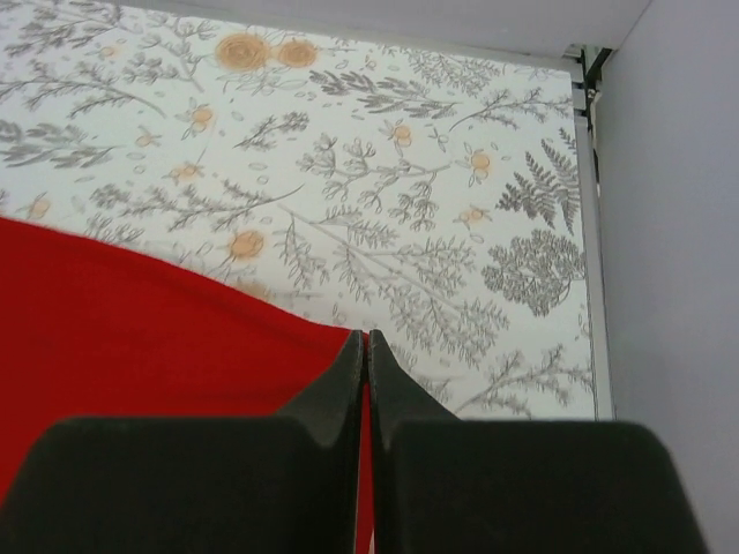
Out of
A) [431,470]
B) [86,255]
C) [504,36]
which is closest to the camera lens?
[431,470]

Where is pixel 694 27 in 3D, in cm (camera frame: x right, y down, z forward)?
(20.1, -15.8, 27.9)

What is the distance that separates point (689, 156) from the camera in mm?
261

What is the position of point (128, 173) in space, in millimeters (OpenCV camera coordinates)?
(-154, -69, 287)

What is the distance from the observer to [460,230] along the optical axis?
28.9cm

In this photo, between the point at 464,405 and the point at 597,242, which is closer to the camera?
the point at 464,405

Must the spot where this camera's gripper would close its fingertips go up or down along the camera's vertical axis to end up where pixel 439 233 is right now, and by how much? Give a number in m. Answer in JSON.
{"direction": "up", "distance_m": 0.050}

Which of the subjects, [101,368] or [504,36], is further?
[504,36]

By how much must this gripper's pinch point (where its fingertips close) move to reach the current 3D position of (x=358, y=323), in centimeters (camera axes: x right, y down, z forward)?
(-0.5, 0.5, 11.1)

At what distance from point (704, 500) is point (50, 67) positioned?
0.471 metres

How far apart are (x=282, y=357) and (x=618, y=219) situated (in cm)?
23.5

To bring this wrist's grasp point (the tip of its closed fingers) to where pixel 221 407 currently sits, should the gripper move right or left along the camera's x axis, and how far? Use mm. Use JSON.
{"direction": "left", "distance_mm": 77}

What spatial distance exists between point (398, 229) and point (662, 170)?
17.0cm

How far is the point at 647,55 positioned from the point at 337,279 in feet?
0.912

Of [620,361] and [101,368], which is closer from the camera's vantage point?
[101,368]

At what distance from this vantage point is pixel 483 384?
0.824 ft

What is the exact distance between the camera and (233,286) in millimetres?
263

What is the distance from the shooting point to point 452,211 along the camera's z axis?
294mm

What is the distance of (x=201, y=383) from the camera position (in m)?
0.240

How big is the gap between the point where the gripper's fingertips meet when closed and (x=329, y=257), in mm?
132

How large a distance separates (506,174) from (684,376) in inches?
6.32

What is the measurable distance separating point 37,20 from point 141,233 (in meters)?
0.207

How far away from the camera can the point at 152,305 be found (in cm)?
25.3

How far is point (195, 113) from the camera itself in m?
0.310

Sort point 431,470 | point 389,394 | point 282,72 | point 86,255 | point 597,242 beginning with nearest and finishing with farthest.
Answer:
point 431,470, point 389,394, point 86,255, point 597,242, point 282,72

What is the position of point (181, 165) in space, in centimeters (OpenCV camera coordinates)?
(-12.2, -7.6, 29.3)

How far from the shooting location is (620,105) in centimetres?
33.9
